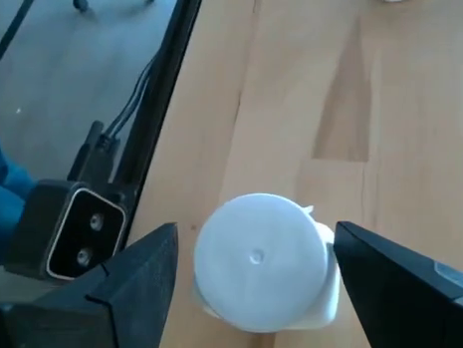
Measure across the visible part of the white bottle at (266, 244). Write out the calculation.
Real size: about 3.9 cm
Opposite edges: (266, 193), (266, 332)
Size in the image = 332 - 193 = 139 px
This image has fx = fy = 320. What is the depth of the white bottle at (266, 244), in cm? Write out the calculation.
Depth = focal length * real size / size in the image = 320 * 3.9 / 139 = 9.0 cm
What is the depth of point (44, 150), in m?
1.16
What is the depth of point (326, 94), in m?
0.20
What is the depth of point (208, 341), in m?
0.16
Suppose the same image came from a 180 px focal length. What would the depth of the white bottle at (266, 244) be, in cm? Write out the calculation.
Depth = focal length * real size / size in the image = 180 * 3.9 / 139 = 5.1 cm
